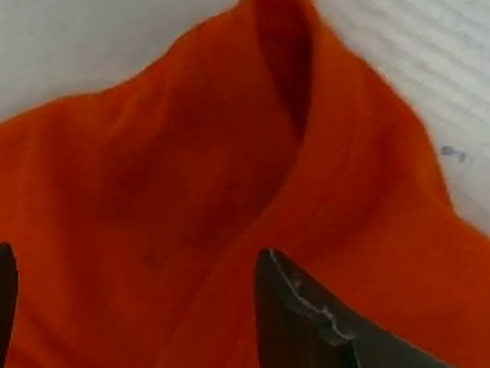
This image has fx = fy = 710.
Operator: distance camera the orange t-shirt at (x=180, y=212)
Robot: 20 centimetres
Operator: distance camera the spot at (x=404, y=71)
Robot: 20 centimetres
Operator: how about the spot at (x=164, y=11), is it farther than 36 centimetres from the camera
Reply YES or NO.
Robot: NO
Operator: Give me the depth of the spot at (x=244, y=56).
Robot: 18 centimetres
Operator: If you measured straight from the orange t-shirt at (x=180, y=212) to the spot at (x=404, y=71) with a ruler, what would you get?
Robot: 7 centimetres
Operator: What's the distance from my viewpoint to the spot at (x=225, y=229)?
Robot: 20 centimetres
